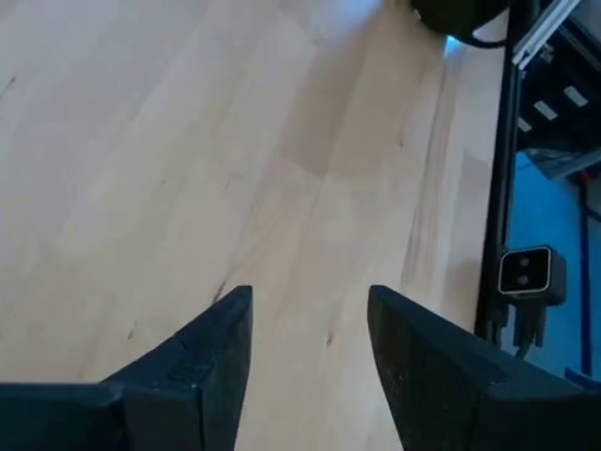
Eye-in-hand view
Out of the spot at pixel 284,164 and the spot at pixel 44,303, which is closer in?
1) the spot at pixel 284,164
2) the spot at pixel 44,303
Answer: 2)
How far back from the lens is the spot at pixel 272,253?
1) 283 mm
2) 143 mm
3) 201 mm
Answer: 1)
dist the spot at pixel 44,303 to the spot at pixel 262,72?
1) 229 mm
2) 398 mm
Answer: 1)
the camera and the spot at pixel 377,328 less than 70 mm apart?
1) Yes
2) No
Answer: 2)
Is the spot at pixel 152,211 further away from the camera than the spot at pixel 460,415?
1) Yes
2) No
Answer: 1)
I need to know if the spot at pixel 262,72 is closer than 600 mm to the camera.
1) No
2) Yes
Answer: 2)
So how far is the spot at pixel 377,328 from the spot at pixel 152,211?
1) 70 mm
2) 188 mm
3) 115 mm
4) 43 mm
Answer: 2)
